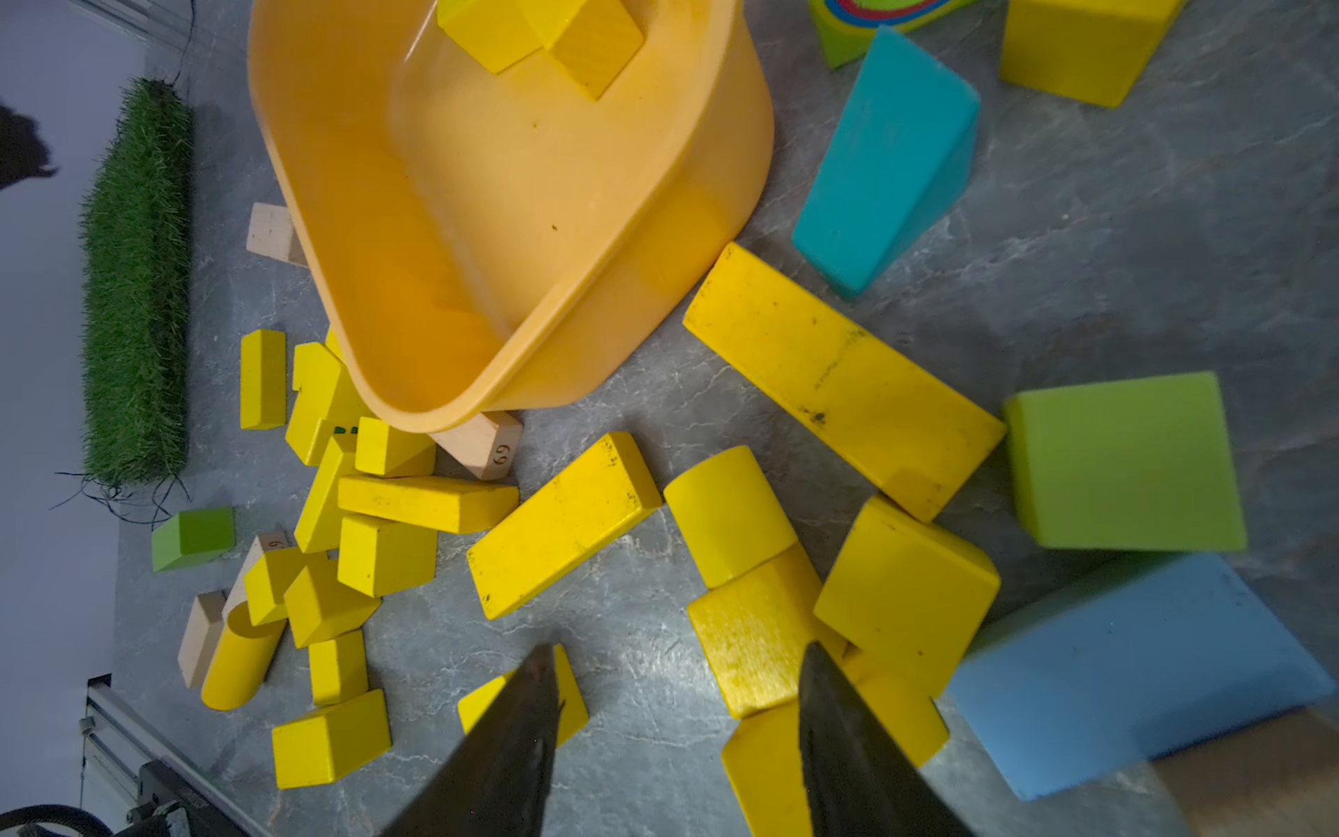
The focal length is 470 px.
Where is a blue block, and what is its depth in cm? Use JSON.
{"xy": [1131, 681], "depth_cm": 9.8}
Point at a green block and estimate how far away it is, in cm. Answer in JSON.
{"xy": [1121, 462], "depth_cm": 9.0}
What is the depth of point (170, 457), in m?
0.399
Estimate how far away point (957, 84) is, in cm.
9.7
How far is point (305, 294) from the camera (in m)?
0.314
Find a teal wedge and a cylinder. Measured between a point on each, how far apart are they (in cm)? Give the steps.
Teal wedge: pixel (883, 158), depth ≈ 11.6 cm
Cylinder: pixel (729, 511), depth ≈ 13.2 cm
Offset in the image plane ≈ 9.2 cm
Depth offset = 13.2 - 11.6 = 1.6 cm
Straight-line distance = √(offset in the image plane² + depth offset²) = √(9.2² + 1.6²) = 9.3 cm
